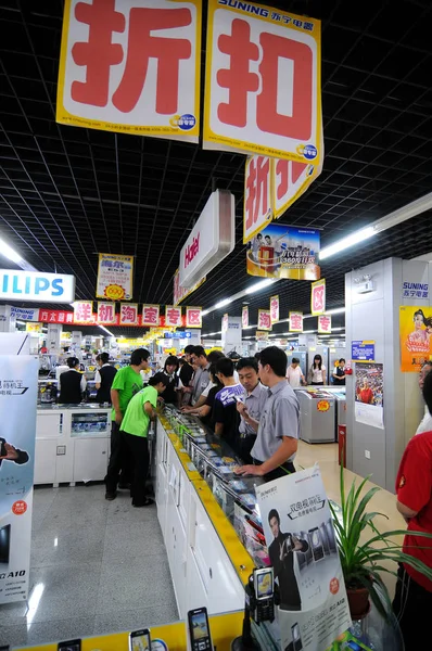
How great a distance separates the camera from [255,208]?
3.05m

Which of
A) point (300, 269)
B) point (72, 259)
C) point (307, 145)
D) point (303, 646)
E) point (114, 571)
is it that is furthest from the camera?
point (72, 259)

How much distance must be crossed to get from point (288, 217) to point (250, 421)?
3.48 metres

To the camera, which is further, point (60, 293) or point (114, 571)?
point (60, 293)

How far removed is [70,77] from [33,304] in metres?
17.9

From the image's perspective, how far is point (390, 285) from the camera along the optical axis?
18.7ft

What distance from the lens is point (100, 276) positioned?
7520 mm

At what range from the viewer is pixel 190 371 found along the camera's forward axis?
6258 millimetres

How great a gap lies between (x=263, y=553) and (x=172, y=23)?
7.51ft

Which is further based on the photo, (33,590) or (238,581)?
(33,590)

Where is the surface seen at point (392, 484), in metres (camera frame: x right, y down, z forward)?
(2.64, 2.38, 5.30)

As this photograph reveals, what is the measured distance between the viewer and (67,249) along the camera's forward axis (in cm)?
798

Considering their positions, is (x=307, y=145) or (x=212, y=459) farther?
(x=212, y=459)

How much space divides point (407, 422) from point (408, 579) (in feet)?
14.5

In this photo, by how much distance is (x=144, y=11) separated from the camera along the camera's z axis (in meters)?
1.60

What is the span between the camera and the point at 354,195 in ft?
14.9

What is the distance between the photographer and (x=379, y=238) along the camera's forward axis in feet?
20.3

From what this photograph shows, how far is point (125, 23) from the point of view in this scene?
5.18 feet

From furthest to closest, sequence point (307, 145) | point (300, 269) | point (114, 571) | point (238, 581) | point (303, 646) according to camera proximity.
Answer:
1. point (300, 269)
2. point (114, 571)
3. point (307, 145)
4. point (238, 581)
5. point (303, 646)

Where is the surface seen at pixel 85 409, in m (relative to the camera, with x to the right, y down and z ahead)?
(-1.91, 1.23, 5.17)

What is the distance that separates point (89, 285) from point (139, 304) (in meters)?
4.16

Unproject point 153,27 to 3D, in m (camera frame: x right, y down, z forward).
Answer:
(-0.28, -1.34, 1.59)

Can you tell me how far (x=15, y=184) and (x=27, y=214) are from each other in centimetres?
128
